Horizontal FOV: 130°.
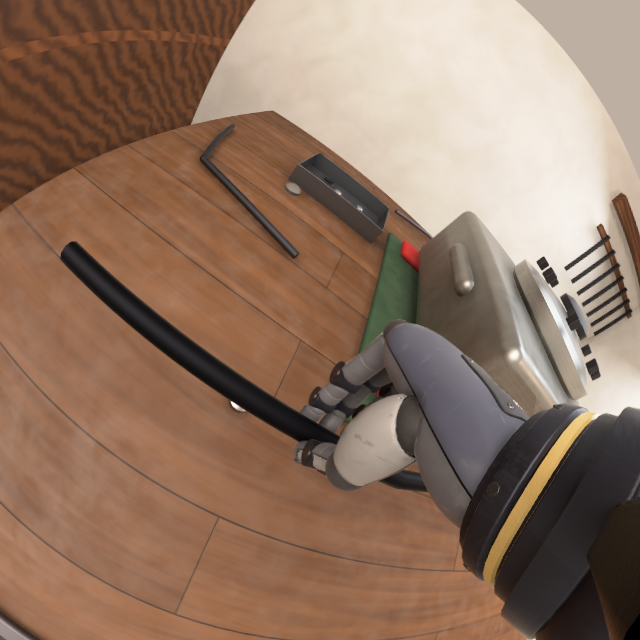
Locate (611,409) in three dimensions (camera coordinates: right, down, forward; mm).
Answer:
(2607, 800, 1447)

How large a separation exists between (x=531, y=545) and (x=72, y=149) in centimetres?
77.7

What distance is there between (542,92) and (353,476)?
7.634ft

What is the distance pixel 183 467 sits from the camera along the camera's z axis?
0.24 metres

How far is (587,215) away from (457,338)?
7.597 ft

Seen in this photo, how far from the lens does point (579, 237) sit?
1.53m

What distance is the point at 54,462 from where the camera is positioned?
15.6 centimetres

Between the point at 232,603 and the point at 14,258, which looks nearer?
the point at 232,603

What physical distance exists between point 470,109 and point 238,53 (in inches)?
68.51

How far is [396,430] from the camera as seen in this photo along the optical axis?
0.298ft

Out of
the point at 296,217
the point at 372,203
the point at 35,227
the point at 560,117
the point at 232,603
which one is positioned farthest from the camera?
the point at 560,117

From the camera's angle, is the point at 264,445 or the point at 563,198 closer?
the point at 264,445

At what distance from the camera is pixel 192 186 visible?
431 mm

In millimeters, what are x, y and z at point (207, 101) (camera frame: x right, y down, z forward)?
(-941, -1828, 1725)

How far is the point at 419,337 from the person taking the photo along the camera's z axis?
116mm

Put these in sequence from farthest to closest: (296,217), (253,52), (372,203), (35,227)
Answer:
1. (253,52)
2. (372,203)
3. (296,217)
4. (35,227)

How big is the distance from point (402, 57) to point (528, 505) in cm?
215.9

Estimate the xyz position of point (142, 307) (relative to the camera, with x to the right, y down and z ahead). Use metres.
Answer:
(-0.107, -0.008, 0.147)

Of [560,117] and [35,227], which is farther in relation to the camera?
[560,117]

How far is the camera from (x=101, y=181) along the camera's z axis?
0.32 metres

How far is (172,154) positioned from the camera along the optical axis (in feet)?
1.45

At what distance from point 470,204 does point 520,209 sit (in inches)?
16.32

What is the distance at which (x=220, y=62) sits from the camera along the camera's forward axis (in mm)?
1460
